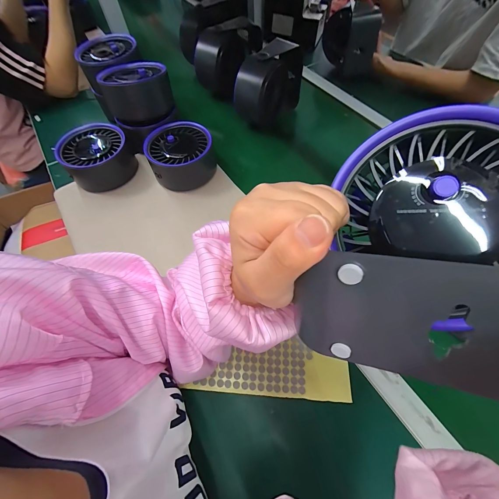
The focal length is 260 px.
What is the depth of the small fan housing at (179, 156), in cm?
56.1
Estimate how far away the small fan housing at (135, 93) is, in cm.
55.7
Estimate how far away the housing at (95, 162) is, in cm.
57.0
